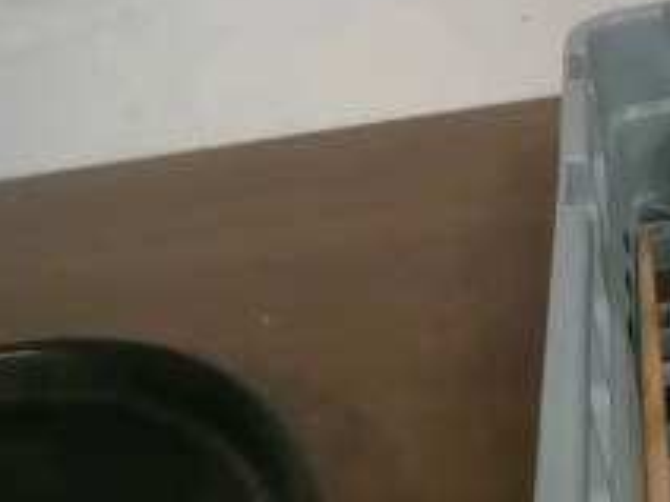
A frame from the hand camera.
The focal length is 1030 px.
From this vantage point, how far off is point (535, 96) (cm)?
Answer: It's about 61.5 centimetres away.
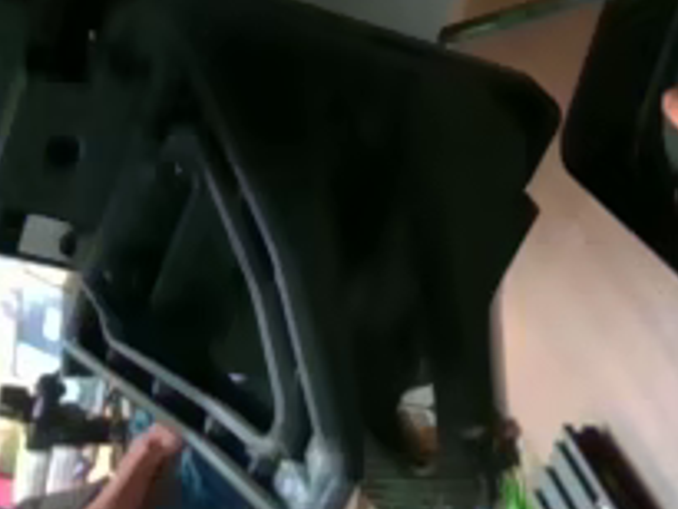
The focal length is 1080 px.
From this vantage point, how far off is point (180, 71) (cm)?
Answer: It's about 16.5 centimetres away.
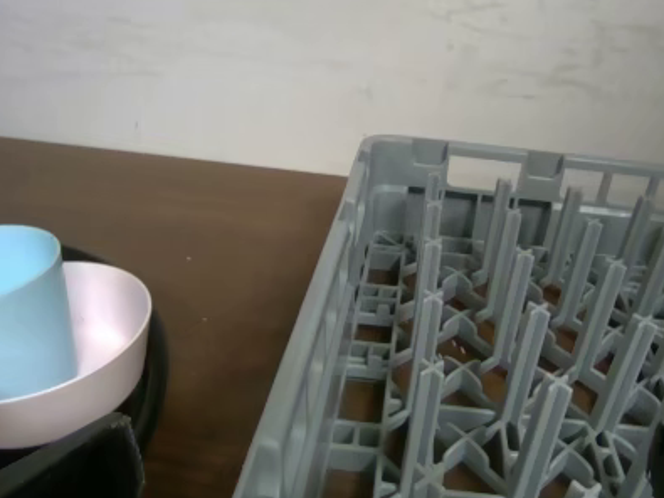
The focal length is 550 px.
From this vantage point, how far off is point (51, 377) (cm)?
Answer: It's about 30.0 centimetres away.
